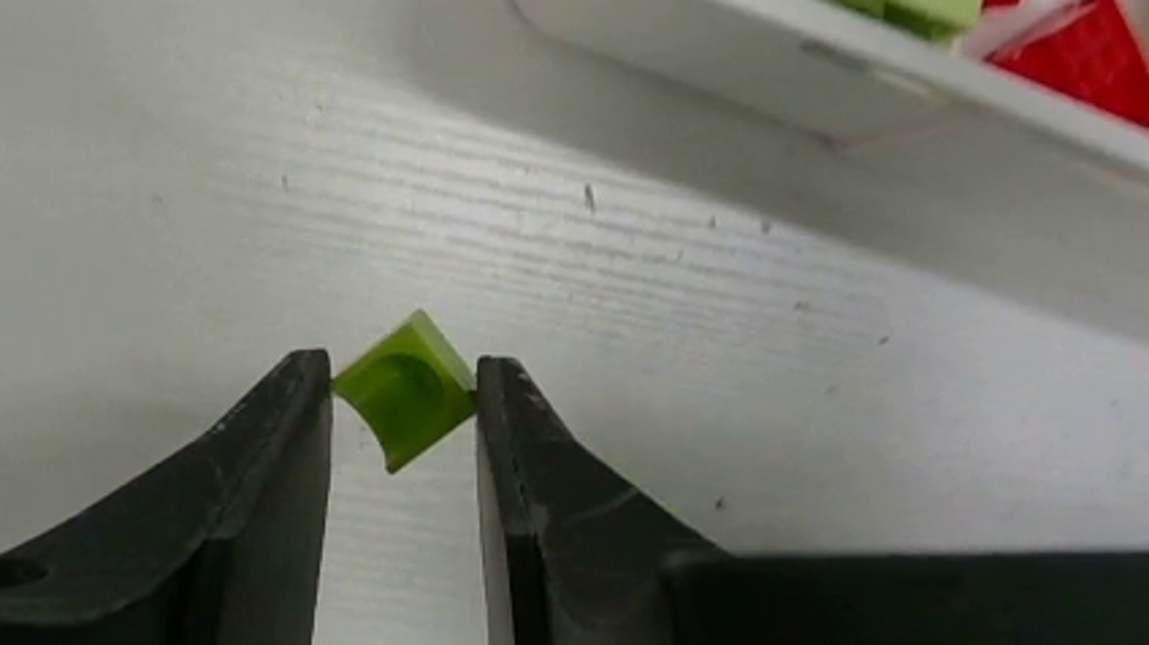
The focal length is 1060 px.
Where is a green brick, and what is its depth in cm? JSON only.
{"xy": [407, 388], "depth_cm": 14.6}
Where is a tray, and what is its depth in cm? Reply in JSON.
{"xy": [727, 33], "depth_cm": 19.0}
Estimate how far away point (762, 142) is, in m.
0.242
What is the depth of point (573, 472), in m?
0.100
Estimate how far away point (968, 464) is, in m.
0.251
